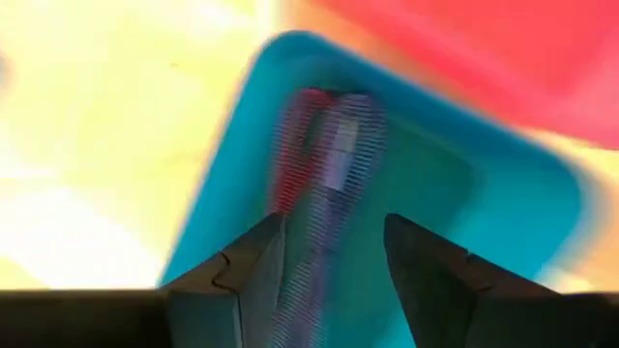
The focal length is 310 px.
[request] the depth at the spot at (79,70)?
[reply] It's about 20.9 cm away.
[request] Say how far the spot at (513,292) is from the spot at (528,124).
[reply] My estimate is 13.7 cm.
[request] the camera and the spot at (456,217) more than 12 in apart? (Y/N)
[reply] N
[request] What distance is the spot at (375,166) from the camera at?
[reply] It's 17.0 cm away.
